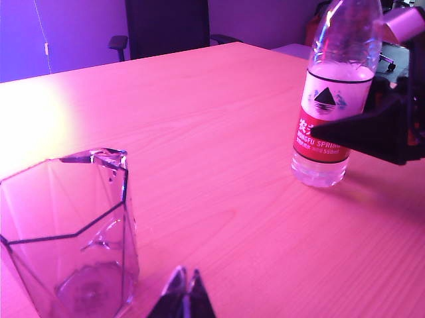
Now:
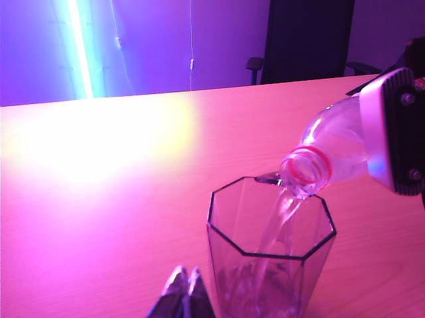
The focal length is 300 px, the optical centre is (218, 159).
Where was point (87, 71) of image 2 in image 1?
out of view
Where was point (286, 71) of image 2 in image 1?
[154, 48]
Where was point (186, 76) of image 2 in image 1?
[42, 60]
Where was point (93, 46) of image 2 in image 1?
out of view
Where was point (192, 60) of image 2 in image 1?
[46, 44]
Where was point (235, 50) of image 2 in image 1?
[94, 28]
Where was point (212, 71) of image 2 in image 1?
[72, 54]
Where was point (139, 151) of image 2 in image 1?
out of view
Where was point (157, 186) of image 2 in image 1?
out of view
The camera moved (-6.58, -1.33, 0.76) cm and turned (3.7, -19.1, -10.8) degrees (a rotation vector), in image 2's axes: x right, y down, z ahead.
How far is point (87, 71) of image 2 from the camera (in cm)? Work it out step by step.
Match in image 1: out of view, so can't triangulate
Estimated depth ≈ 180.4 cm
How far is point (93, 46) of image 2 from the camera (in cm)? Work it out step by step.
Match in image 1: out of view, so can't triangulate
Estimated depth ≈ 176.9 cm
